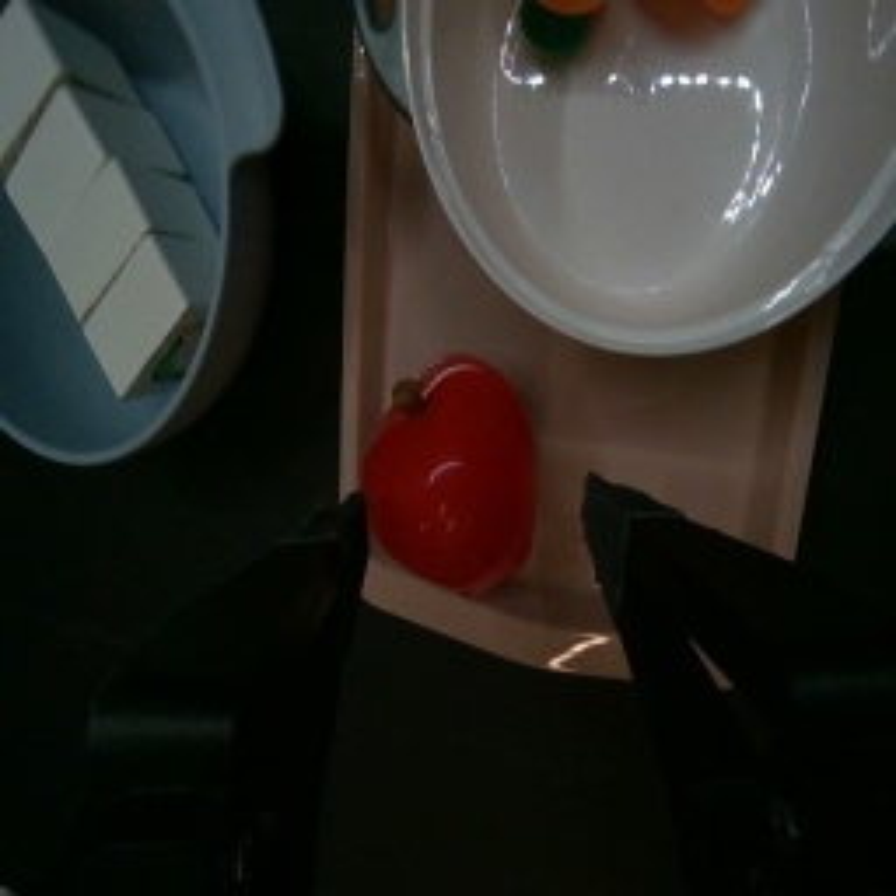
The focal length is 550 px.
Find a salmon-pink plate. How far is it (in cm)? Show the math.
Pixel: (754, 491)
Endpoints: (344, 337), (816, 420)
Size in pixels = sqrt((816 - 344)**2 + (420 - 337)**2) = 479 px
Actual size ~ 15.8 cm
Distance = focal length * actual size / size in pixels = 550 * 15.8 / 479 = 18.1 cm
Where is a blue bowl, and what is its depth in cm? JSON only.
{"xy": [246, 267], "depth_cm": 16.7}
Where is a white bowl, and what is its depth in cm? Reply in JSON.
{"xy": [666, 176], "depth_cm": 17.1}
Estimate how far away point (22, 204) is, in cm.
17.5
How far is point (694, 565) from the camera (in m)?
0.096
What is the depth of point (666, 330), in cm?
13.8
